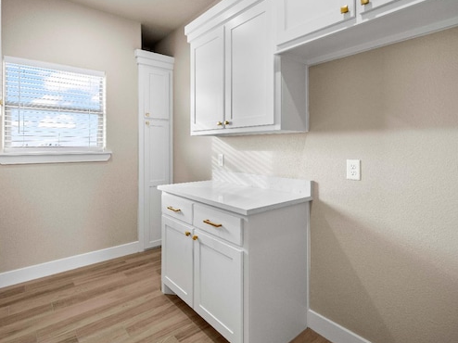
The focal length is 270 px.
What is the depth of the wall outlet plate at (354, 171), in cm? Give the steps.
Opposite edges: (353, 159), (353, 180)
Real size ≈ 13.3 cm
Size in pixels = 180 - 159 = 21 px
Depth = focal length * real size / size in pixels = 270 * 13.3 / 21 = 171.0 cm
